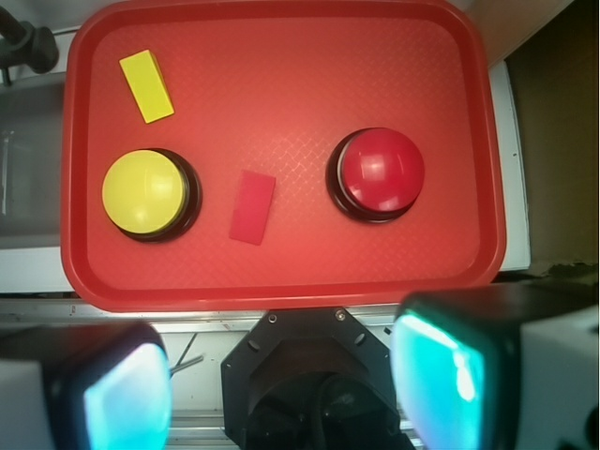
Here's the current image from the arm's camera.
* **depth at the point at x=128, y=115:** 0.295m.
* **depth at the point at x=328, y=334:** 0.266m.
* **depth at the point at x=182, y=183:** 0.263m.
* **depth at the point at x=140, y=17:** 0.299m.
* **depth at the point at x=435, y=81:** 0.304m.
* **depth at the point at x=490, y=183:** 0.288m.
